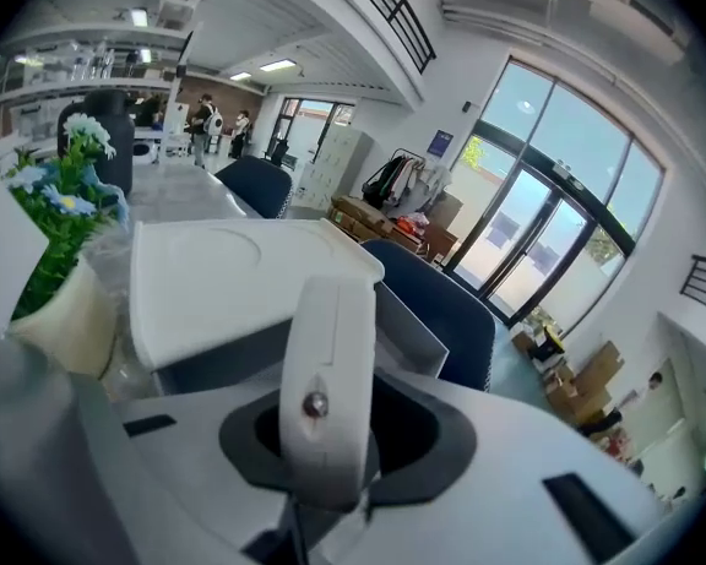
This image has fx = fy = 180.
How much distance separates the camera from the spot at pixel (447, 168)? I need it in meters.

about 2.704 m

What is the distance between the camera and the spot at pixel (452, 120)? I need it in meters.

about 2.329 m

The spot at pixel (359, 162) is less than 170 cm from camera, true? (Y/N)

N

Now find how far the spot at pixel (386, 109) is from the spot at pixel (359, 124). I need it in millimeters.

about 676 mm

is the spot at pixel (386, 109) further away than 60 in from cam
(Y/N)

Y

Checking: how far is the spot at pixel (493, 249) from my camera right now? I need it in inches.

about 115.5 in

